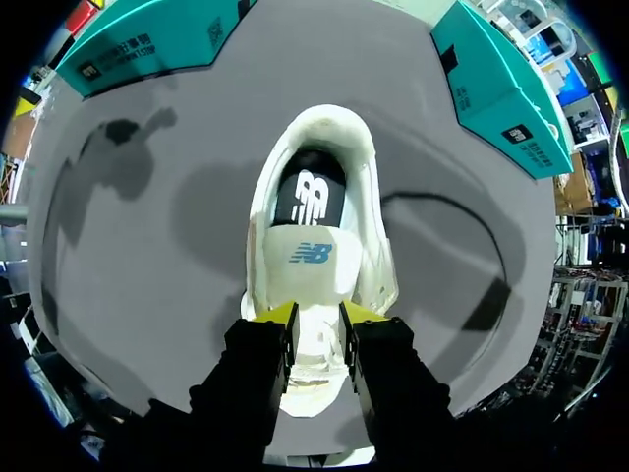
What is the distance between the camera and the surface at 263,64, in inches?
about 8.5 inches
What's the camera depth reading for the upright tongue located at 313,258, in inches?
about 5.2 inches
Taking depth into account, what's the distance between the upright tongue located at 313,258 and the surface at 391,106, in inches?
about 9.4 inches
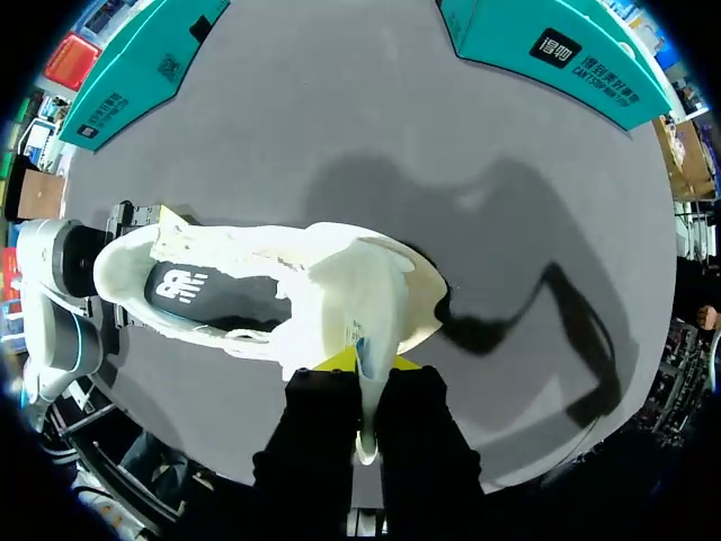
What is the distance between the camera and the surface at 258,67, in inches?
about 8.0 inches
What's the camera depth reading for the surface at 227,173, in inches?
about 8.2 inches
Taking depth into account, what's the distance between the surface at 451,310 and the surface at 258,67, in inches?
about 13.9 inches
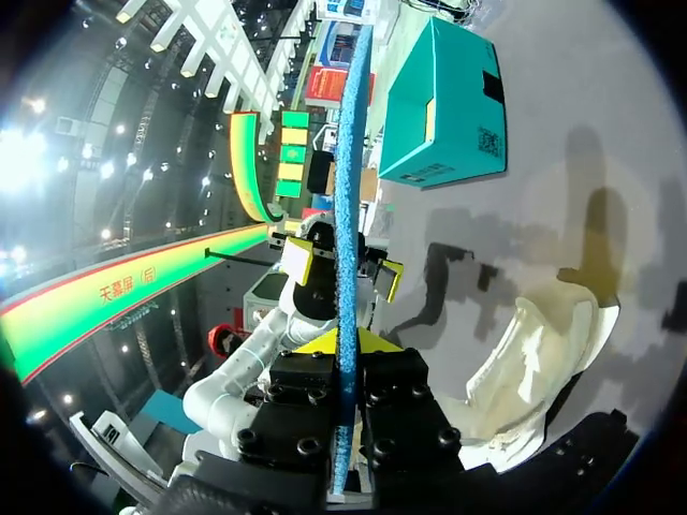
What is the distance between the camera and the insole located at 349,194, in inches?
about 2.9 inches
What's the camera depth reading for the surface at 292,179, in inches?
about 285.5 inches
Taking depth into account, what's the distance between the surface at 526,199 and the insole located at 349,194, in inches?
about 12.0 inches
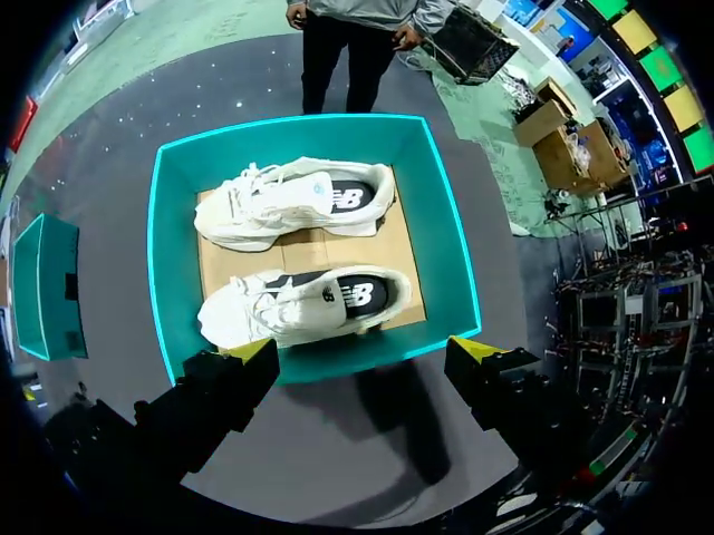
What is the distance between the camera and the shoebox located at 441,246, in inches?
about 12.2 inches
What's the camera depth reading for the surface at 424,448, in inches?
about 13.7 inches
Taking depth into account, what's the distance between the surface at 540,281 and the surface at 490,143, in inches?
about 46.0 inches
